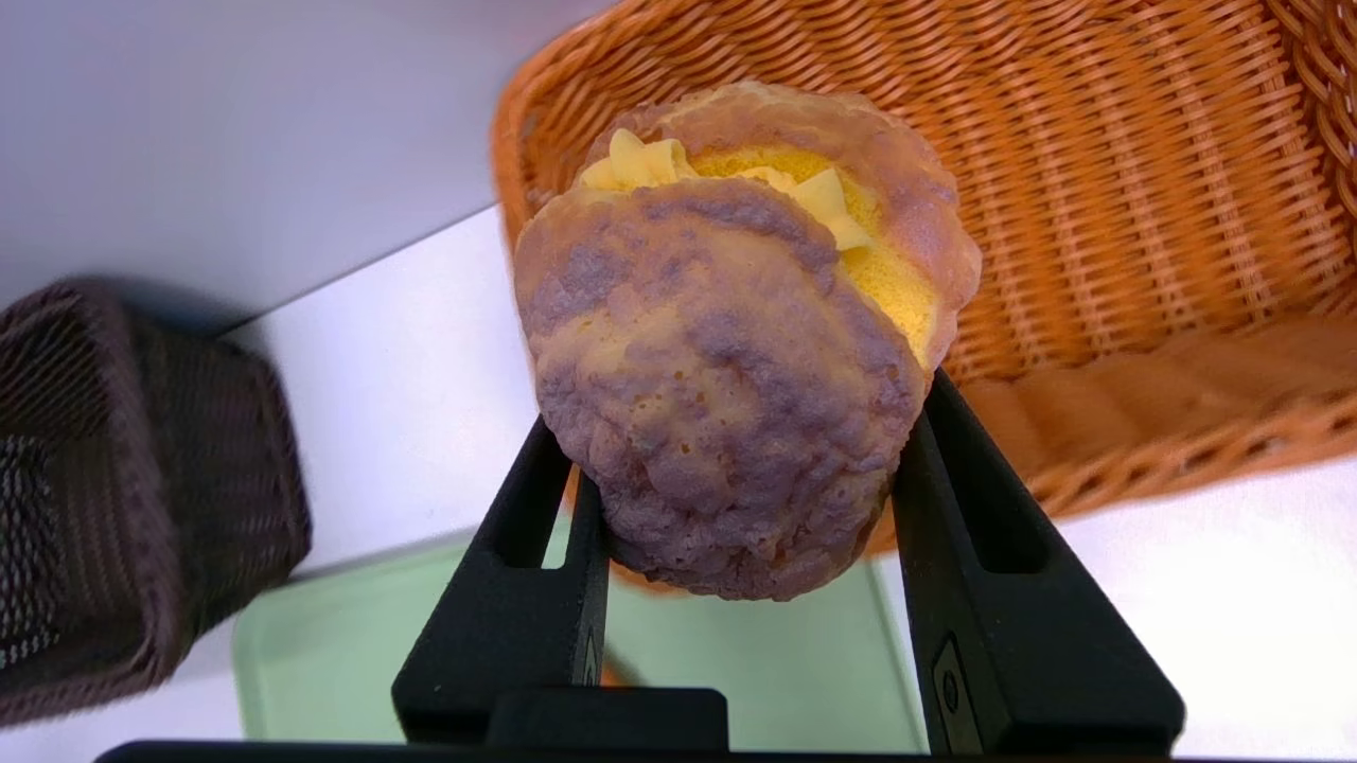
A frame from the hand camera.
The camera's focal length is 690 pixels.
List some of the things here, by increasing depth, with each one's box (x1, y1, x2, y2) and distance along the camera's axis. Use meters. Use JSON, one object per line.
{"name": "orange wicker basket", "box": [493, 0, 1357, 516], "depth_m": 0.237}
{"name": "dark brown wicker basket", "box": [0, 281, 311, 726], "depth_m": 0.306}
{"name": "light green tray", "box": [234, 545, 927, 752], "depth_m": 0.394}

